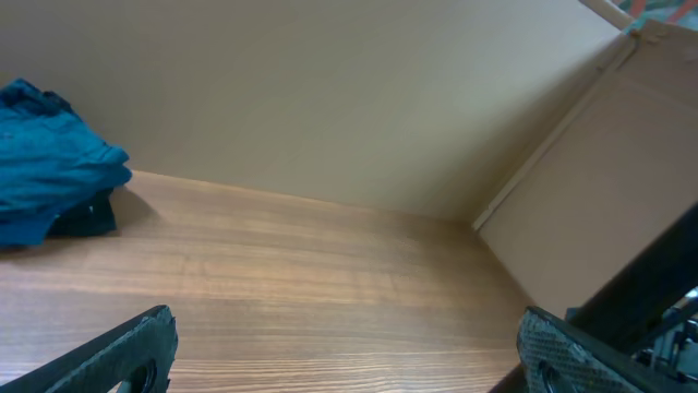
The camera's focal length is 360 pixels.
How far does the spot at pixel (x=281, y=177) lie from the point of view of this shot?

The camera is 98.2cm from the spot at pixel (x=281, y=177).

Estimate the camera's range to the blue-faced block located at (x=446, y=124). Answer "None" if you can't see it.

None

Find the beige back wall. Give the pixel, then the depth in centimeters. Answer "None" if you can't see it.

(x=328, y=99), 87.2cm

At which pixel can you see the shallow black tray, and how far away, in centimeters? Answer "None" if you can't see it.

None

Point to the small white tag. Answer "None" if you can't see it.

None

